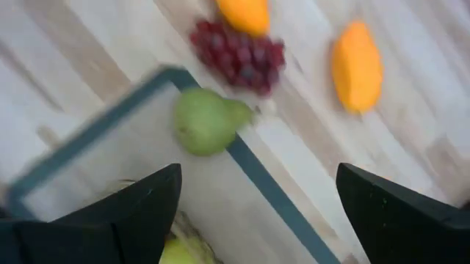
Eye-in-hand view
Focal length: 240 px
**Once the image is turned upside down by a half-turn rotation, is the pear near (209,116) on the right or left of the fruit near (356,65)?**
right

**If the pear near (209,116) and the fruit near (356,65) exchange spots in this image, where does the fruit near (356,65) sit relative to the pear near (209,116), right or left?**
left

